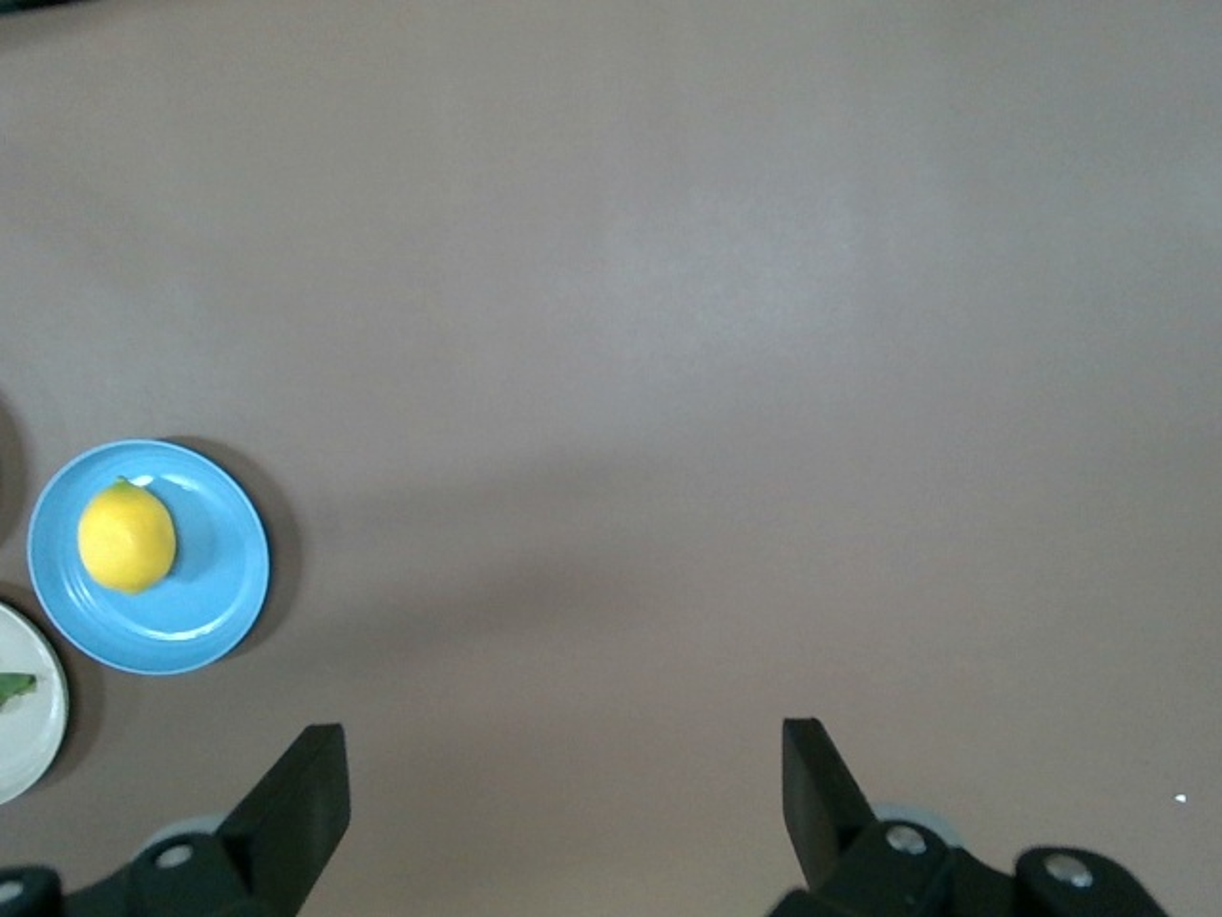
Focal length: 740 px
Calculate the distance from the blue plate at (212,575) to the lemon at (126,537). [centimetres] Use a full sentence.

The vector from the blue plate at (212,575) to the lemon at (126,537) has a length of 7.5 centimetres.

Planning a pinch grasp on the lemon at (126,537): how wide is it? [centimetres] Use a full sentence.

Side to side, the width of the lemon at (126,537) is about 7.9 centimetres.

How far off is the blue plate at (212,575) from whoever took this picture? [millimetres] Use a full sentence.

The camera is separated from the blue plate at (212,575) by 618 millimetres.

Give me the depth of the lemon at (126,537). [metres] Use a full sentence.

The distance between the lens and the lemon at (126,537) is 0.566 metres.

